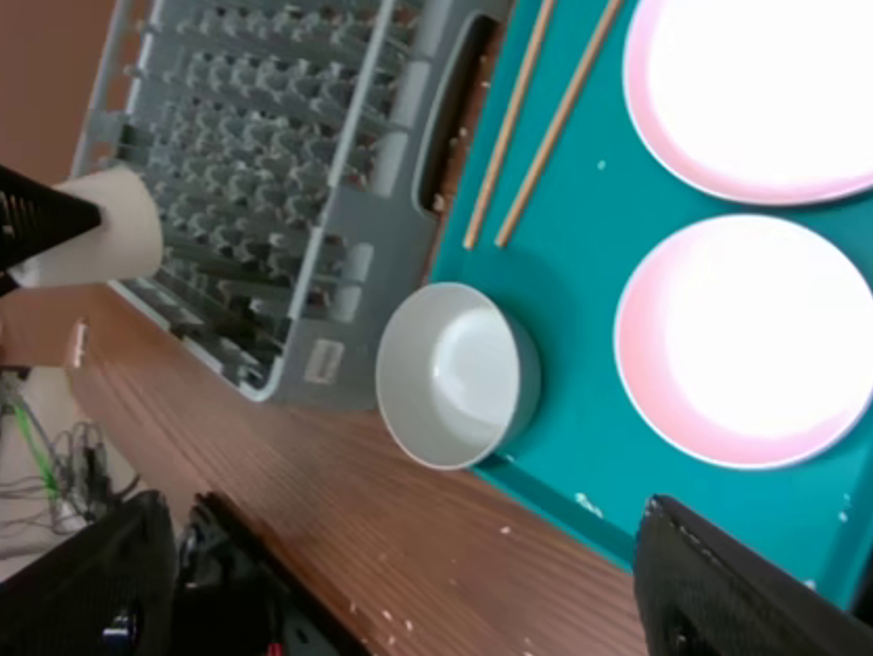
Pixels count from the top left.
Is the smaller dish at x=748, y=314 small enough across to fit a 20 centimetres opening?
yes
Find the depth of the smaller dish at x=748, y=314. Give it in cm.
about 35.1 centimetres
